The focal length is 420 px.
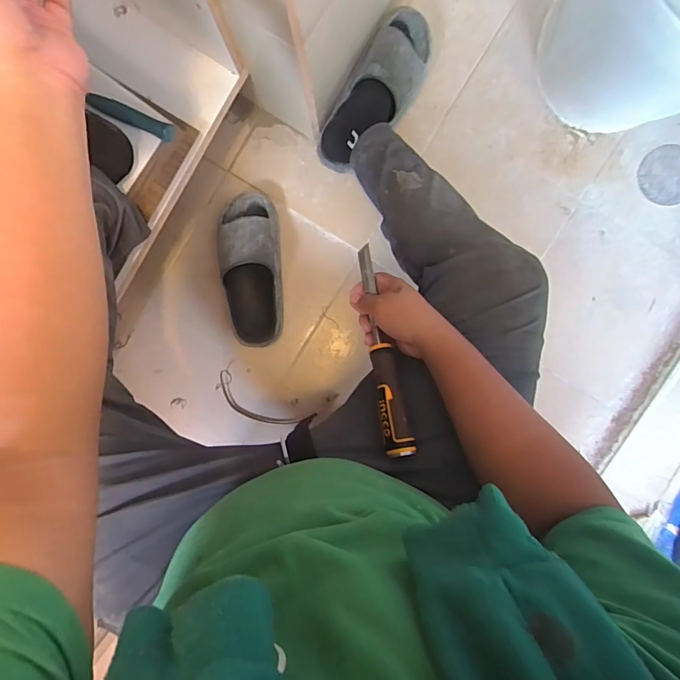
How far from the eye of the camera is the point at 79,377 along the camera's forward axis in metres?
0.29

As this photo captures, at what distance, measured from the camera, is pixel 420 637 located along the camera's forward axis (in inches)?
8.67

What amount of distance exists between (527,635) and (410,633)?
0.06 m

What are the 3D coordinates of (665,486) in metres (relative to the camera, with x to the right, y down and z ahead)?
(0.591, 0.266, 0.757)

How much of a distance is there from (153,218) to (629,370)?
2.878 ft

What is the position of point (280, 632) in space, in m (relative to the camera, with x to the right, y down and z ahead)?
(-0.037, 0.182, 0.260)

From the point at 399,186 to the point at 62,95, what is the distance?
44.7 cm

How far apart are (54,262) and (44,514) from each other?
0.16 meters

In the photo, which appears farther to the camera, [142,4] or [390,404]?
[142,4]

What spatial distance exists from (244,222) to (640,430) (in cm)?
80.5

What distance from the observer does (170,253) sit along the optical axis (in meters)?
0.82

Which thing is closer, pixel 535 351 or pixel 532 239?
pixel 535 351

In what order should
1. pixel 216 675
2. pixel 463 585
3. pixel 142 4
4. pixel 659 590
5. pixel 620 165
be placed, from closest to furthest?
pixel 216 675
pixel 463 585
pixel 659 590
pixel 142 4
pixel 620 165

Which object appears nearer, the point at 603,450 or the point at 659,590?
the point at 659,590

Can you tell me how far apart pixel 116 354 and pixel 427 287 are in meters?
0.63

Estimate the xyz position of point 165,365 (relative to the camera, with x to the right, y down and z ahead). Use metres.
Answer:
(-0.349, 0.050, 0.834)

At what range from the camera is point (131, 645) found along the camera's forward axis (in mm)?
210

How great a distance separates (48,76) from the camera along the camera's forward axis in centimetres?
27.1

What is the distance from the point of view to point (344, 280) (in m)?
0.80

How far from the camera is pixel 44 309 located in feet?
0.88

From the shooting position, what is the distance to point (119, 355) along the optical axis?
2.714 feet

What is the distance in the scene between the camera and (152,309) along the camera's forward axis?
82.8cm

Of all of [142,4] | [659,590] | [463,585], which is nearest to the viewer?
[463,585]
